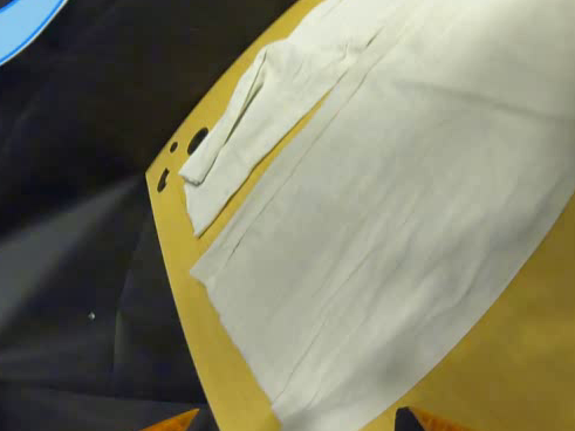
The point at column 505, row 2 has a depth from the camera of two hundred eighty-one millimetres.
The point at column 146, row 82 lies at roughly five hundred sixty-eight millimetres from the camera.
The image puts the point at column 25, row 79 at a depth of four hundred twenty-five millimetres.
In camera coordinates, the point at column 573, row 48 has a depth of two hundred thirteen millimetres.
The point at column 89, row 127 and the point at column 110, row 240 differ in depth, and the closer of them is the point at column 89, row 127.
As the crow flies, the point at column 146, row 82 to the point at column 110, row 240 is three hundred twenty-eight millimetres.
